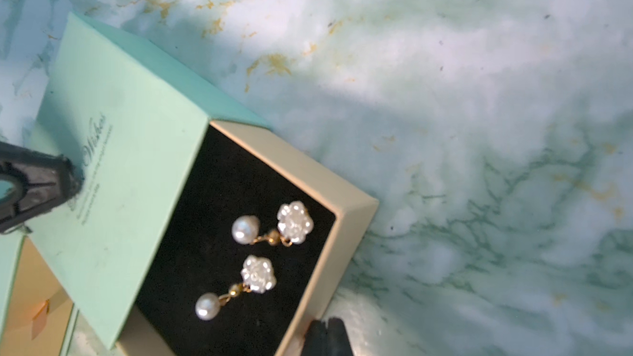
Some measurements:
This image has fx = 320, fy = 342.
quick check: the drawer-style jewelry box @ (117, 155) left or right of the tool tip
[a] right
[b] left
b
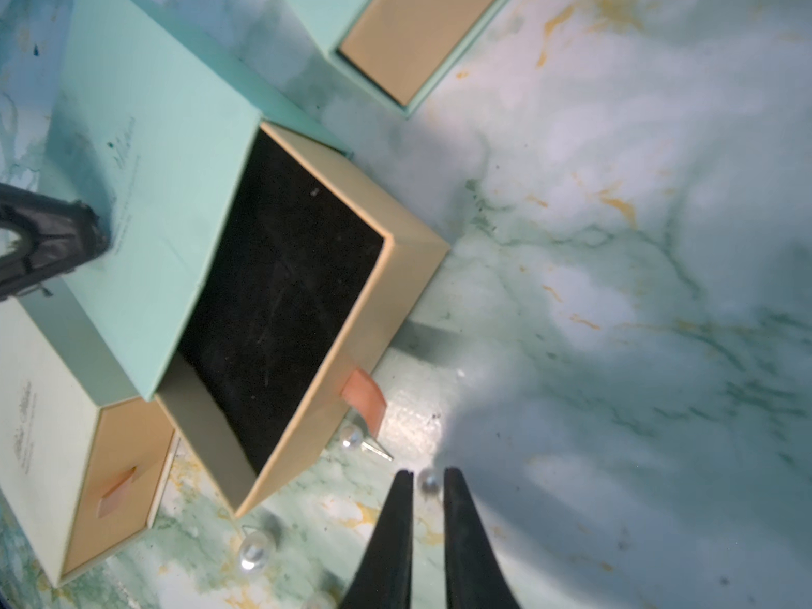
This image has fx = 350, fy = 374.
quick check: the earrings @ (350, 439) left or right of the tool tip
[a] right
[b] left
b
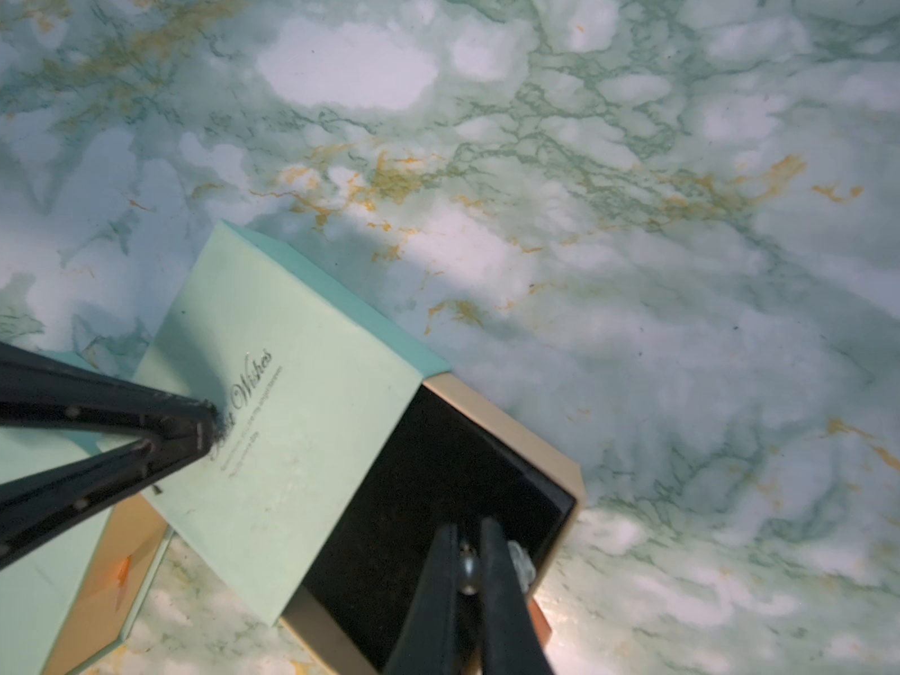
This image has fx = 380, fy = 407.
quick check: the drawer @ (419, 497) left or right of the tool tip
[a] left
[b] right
a
